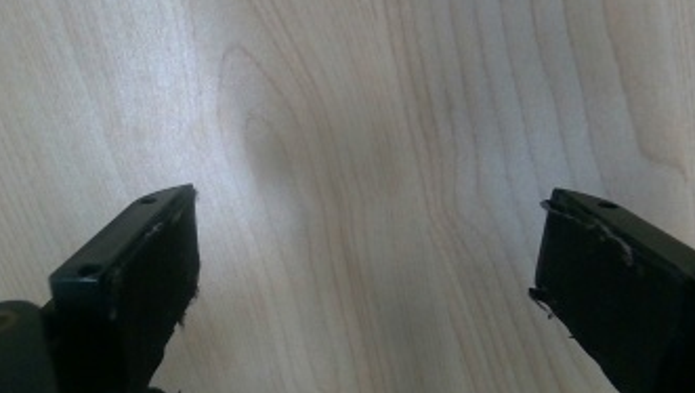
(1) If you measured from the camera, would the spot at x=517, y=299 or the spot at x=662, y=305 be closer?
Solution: The spot at x=662, y=305.
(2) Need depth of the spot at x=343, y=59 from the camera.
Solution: 13.8 centimetres.
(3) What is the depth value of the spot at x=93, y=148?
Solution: 13.8 centimetres.
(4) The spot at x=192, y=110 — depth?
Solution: 13.8 centimetres.
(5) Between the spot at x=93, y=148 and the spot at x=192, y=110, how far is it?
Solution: 3.4 centimetres.
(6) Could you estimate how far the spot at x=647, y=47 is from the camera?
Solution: 14.5 centimetres.
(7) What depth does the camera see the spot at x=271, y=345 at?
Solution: 15.8 centimetres.
